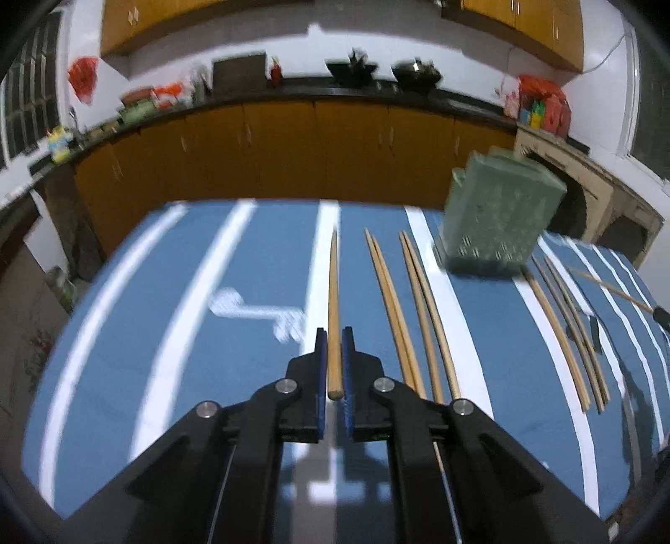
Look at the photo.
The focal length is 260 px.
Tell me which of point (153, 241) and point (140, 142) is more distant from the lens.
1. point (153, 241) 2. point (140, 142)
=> 2
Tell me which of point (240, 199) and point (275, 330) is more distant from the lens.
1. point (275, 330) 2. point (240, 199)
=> 2
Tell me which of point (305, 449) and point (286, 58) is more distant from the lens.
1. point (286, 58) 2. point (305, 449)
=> 1
